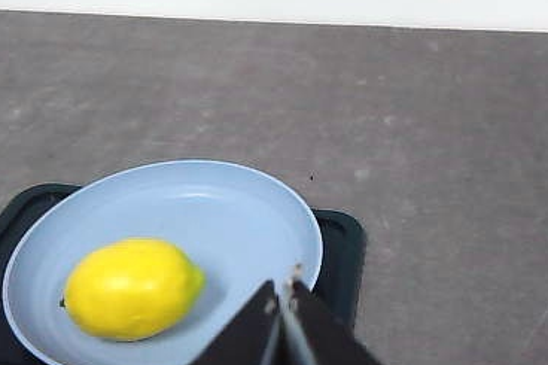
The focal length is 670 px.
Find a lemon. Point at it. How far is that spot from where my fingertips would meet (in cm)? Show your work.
Where the fingertips would meet: at (288, 329), depth ~ 12.3 cm
Lemon: at (131, 286), depth ~ 37.7 cm
Forward = object depth - fingertip depth = 37.7 - 12.3 = 25.4 cm
Right of the fingertips ~ -8.6 cm
Down from the fingertips ~ 3.7 cm
Total distance = sqrt(forward**2 + right**2 + down**2) = sqrt(25.4**2 + (-8.6)**2 + 3.7**2) = 27.1 cm
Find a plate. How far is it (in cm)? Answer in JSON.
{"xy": [212, 207], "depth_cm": 49.6}
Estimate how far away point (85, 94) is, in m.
0.671
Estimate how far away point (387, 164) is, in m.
0.556
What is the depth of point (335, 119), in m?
0.615
